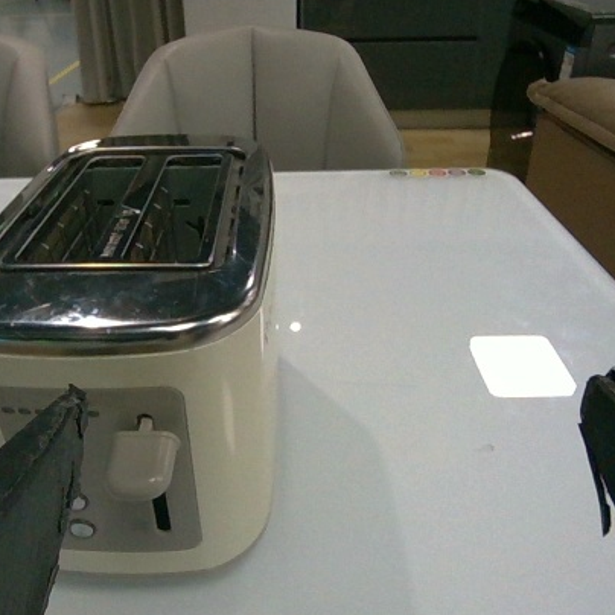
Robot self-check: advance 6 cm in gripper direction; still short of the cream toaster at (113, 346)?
Yes.
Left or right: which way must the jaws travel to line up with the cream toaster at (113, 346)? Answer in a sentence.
For alignment with the cream toaster at (113, 346), the direction of travel is left.
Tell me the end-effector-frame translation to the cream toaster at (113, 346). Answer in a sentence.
Using the gripper's own axes, the move from the fingertips to the cream toaster at (113, 346) is 6.7 cm left, 8.1 cm down and 11.7 cm forward.
